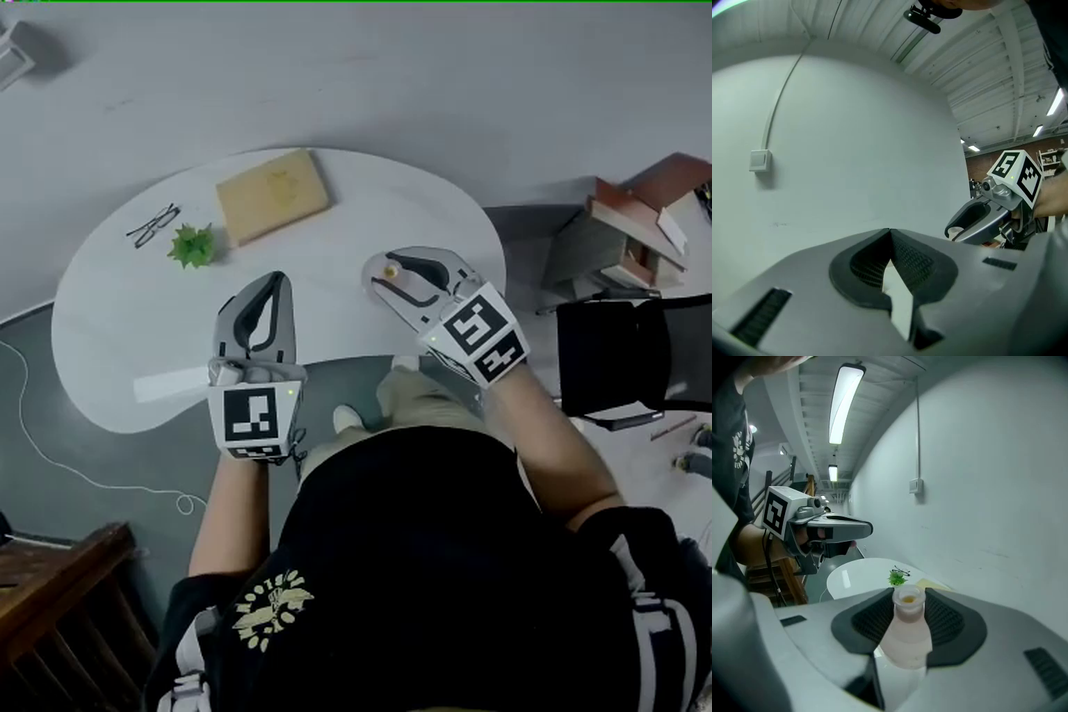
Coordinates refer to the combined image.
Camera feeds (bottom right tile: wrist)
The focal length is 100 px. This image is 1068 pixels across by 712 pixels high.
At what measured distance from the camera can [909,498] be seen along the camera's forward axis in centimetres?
74.0

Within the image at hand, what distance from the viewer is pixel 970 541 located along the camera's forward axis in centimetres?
37.9

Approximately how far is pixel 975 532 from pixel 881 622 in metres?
0.47

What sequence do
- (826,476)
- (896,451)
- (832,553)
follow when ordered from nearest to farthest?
(832,553), (896,451), (826,476)

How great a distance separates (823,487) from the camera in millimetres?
3841

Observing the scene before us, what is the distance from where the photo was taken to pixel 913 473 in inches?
26.18

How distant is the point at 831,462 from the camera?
2352mm

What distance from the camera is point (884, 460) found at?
104.9cm

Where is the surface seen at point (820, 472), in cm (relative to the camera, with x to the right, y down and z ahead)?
(-224.1, -188.2, 280.5)

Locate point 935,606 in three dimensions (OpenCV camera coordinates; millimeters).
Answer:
(38, 65, 76)

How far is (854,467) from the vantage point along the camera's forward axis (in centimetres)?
281.5

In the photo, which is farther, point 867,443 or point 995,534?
point 867,443

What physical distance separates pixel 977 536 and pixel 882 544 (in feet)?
3.49

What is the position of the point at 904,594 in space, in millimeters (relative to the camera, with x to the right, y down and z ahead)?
(13, 62, 97)

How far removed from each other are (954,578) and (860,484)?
233.0cm

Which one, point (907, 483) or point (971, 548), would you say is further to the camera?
point (907, 483)

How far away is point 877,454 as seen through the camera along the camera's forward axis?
3.932ft

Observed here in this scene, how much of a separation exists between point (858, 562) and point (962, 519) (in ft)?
2.72

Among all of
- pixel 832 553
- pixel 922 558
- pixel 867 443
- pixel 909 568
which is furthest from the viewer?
pixel 867 443

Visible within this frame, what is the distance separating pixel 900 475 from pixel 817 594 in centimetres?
195.3

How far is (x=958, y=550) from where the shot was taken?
437 millimetres

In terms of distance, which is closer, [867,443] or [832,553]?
[832,553]

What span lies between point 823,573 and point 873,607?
8.150ft
